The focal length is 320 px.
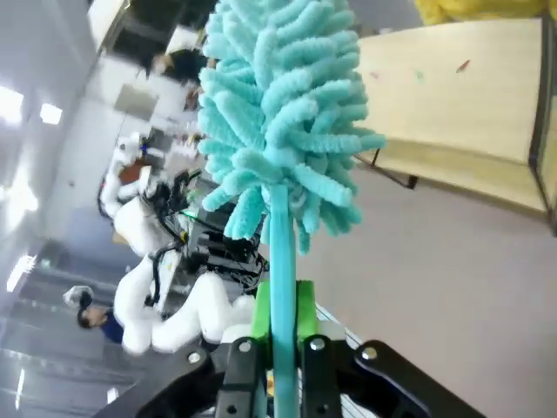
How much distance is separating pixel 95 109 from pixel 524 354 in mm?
6990

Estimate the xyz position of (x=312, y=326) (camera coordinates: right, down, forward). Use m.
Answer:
(0.012, 0.040, 0.110)

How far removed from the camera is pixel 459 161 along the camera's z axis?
19.31 inches

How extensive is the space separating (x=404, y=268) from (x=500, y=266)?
245 mm

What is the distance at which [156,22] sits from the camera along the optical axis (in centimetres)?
542.3

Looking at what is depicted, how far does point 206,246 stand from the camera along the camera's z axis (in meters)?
2.980

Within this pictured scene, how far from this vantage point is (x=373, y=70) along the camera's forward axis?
18.31 inches

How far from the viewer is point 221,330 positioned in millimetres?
932

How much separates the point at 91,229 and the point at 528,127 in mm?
7114

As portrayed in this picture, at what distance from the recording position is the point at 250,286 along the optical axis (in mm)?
2767

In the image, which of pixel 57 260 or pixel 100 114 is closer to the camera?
pixel 57 260

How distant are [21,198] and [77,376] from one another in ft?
8.437

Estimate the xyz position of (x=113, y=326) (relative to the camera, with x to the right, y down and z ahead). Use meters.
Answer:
(-1.634, 1.082, 2.695)

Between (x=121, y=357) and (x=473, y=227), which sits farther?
(x=121, y=357)

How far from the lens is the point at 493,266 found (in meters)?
0.529

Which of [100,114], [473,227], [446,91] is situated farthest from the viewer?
[100,114]

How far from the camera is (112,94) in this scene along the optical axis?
18.123ft

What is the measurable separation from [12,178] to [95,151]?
2.947 meters

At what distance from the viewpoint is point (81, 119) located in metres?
5.339

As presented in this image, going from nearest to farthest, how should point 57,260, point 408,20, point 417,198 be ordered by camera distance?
1. point 417,198
2. point 408,20
3. point 57,260

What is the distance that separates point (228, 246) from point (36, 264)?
438.2cm

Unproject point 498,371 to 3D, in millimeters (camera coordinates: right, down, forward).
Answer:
(424, 299, 451)
